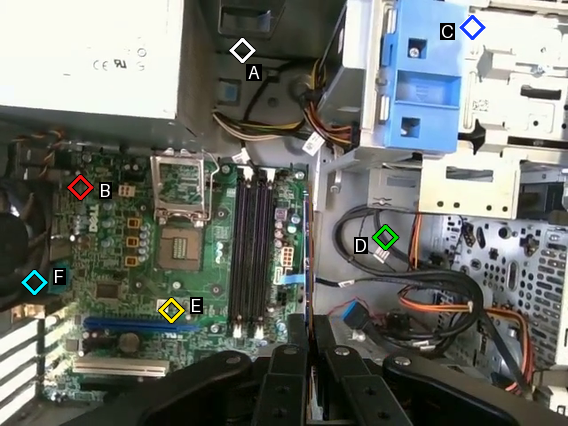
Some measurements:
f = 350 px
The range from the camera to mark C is 20.3 centimetres.
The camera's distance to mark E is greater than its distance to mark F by 7.4 centimetres.
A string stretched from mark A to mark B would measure 20.5 centimetres.
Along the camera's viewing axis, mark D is 33.5 centimetres out.
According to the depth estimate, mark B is 33.4 centimetres from the camera.
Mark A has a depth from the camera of 33.9 centimetres.
